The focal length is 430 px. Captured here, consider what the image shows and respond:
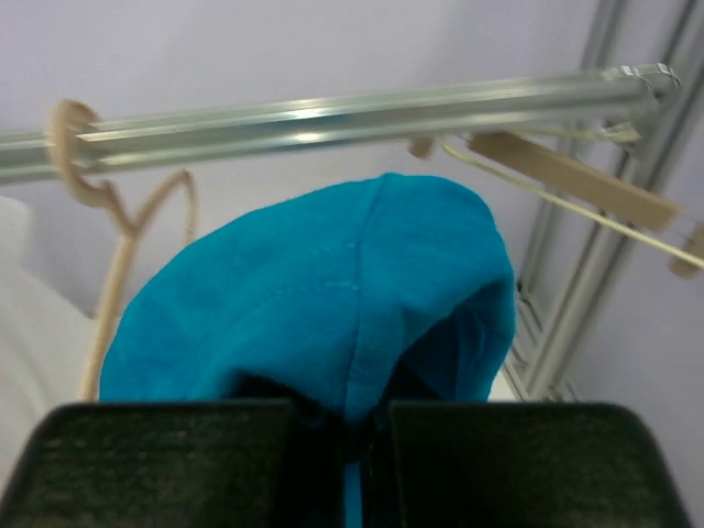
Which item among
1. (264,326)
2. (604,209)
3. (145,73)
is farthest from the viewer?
(145,73)

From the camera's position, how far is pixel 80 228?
30.22 inches

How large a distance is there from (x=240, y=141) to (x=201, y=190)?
0.446m

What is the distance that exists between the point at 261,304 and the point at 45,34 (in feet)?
2.251

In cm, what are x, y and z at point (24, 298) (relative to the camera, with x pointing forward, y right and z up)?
(59.3, -46.2, -4.2)

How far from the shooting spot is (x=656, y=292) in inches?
19.39

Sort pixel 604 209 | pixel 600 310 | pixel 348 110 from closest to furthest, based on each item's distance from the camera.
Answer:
pixel 348 110
pixel 604 209
pixel 600 310

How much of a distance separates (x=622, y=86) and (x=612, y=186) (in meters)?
0.084

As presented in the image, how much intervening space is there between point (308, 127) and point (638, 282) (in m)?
0.442

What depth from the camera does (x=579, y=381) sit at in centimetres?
66.6

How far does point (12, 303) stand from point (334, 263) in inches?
26.60

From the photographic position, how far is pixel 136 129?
0.313m

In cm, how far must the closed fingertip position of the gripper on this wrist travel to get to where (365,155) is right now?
59.6

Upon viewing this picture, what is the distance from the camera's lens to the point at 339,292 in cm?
7.3

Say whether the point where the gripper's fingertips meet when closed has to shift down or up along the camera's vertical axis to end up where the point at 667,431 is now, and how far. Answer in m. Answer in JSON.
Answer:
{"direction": "down", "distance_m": 0.173}

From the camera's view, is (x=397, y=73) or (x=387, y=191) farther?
(x=397, y=73)

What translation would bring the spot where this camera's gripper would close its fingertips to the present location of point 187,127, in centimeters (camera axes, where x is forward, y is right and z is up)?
(16.4, -12.2, 12.3)

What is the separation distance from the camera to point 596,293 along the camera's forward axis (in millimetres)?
490

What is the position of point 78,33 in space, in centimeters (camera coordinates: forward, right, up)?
(55.5, -36.2, 30.6)

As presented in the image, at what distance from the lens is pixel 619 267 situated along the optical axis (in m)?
0.462

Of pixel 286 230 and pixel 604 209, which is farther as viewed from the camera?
pixel 604 209

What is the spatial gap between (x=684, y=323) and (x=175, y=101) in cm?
70.9

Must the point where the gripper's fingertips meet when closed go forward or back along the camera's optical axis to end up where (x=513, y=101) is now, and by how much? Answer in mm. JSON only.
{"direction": "forward", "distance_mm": 182}

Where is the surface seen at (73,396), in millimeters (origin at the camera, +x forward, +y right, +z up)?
(668, -444, -200)

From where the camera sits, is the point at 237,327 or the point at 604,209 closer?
the point at 237,327

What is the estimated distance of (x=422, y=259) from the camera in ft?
0.263

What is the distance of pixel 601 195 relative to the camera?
1.258 feet
